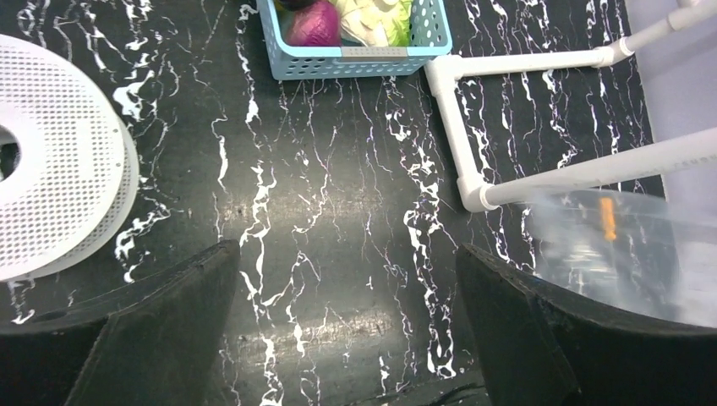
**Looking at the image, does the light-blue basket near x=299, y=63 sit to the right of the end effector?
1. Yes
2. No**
2.

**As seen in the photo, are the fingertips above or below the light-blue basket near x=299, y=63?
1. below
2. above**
1.

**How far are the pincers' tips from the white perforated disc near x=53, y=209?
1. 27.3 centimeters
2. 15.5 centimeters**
1.

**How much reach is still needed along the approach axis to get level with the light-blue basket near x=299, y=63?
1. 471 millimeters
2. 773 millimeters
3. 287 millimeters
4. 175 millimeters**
3.

